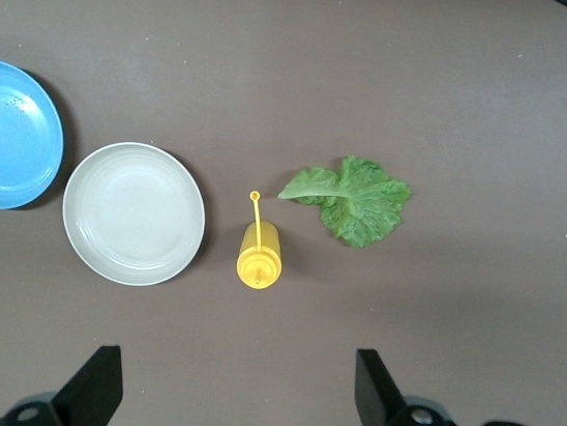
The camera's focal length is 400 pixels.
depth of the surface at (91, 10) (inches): 20.2
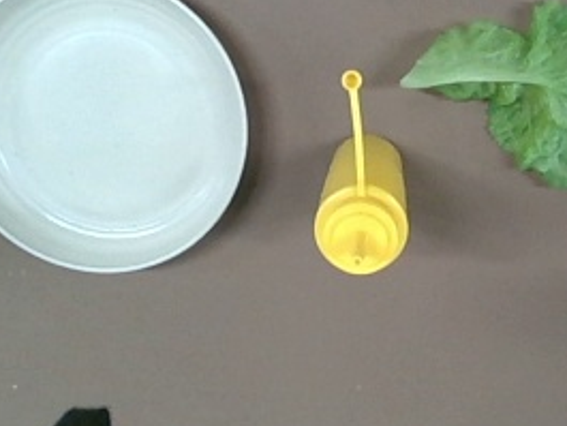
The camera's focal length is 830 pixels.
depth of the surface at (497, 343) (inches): 22.8
